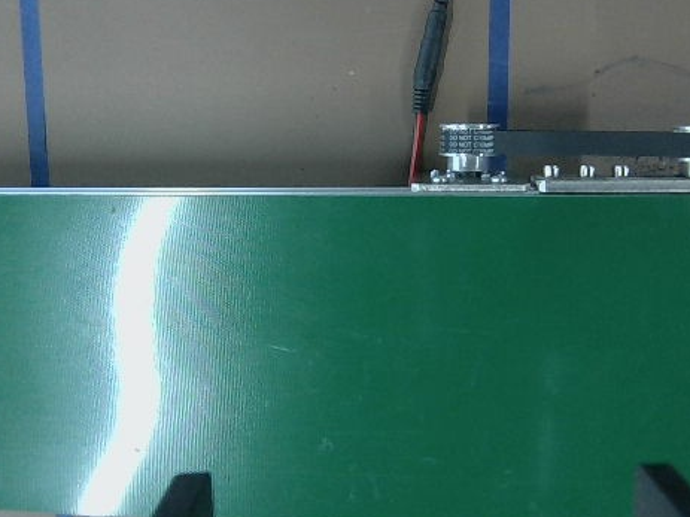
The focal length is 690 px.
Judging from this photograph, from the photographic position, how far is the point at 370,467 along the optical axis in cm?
30.7

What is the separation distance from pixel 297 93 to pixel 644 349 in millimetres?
203

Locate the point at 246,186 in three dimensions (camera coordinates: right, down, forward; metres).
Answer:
(-0.051, -0.038, 0.361)

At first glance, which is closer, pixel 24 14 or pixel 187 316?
pixel 187 316

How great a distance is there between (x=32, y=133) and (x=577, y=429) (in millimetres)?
309

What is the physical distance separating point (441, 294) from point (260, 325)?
80 millimetres

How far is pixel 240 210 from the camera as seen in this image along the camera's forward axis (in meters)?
0.294

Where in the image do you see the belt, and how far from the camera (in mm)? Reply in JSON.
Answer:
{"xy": [304, 364], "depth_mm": 303}

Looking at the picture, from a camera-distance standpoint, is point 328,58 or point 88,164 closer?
point 328,58

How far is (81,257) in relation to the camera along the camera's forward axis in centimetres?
30.7

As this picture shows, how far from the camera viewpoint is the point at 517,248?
0.281 metres

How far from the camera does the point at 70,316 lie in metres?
0.313

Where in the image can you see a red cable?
(435, 29)

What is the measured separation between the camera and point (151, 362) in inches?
12.28

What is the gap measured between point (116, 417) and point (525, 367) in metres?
0.182

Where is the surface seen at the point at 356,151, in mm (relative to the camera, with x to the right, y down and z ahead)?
(6, -55, 350)

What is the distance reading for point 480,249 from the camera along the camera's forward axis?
0.283 metres

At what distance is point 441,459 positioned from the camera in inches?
11.90
